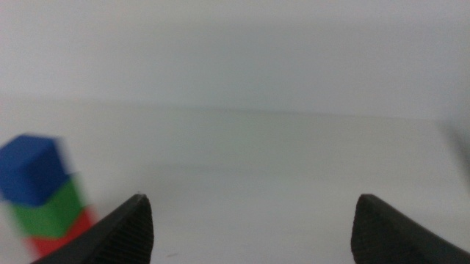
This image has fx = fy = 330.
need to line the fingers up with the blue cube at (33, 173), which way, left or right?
Looks like left.

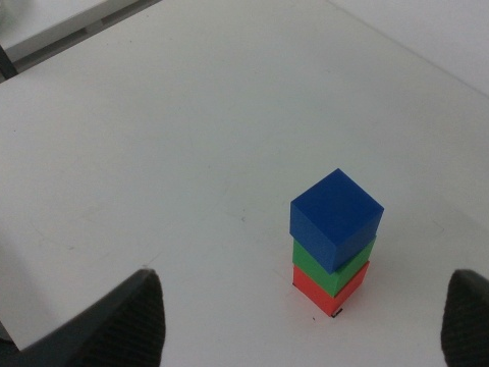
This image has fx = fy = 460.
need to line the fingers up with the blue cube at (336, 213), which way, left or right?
Looks like right.

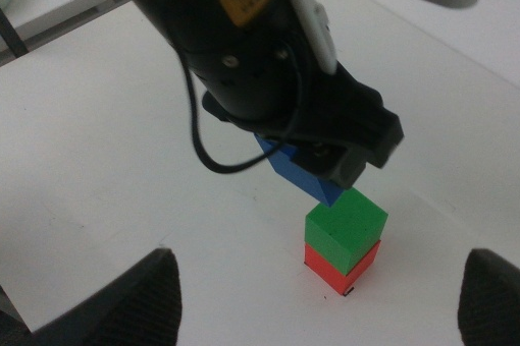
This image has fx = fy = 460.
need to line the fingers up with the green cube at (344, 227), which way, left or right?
Looks like right.

